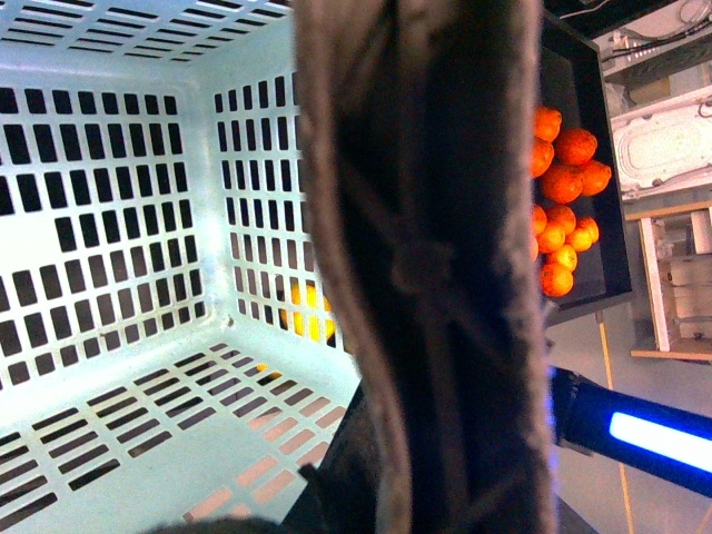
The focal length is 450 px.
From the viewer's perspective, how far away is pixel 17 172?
0.250 metres

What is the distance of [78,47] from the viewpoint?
24.0cm

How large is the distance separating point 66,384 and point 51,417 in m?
0.022

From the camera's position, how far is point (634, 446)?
1.037ft

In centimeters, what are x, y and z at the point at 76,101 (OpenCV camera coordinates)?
(-16.9, -10.3, 26.6)

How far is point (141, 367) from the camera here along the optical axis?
0.316 meters

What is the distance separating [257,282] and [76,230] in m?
0.121

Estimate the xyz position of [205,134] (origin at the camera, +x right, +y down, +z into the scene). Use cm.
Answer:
(-10.8, -10.0, 31.7)

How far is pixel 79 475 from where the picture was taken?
23.5 centimetres

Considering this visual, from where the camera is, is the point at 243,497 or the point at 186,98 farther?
the point at 186,98

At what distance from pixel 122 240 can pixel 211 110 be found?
0.356 ft

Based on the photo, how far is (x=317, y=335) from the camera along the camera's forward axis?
1.004 ft

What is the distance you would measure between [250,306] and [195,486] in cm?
14.4

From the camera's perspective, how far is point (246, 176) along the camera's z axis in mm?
305

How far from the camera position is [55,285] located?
275 millimetres

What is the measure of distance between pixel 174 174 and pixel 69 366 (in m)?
0.146

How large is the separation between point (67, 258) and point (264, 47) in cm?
17.6

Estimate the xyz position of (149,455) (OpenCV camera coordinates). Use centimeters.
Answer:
(-11.6, 10.3, 24.7)

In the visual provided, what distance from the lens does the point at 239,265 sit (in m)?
0.339
